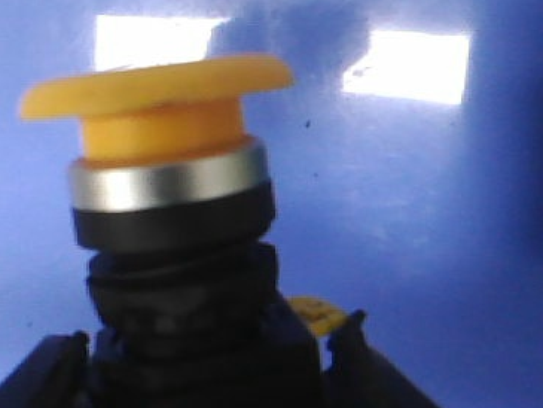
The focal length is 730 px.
Need depth of pixel <219, 163> from the camera. It's roughly 0.100 metres from the lens.
Where along the depth axis is pixel <176, 166>, counting from the camera? Roughly 0.098 metres.
Give the 3D distance separating pixel <342, 76> and pixel <101, 396>. My estimate is 0.101 metres.
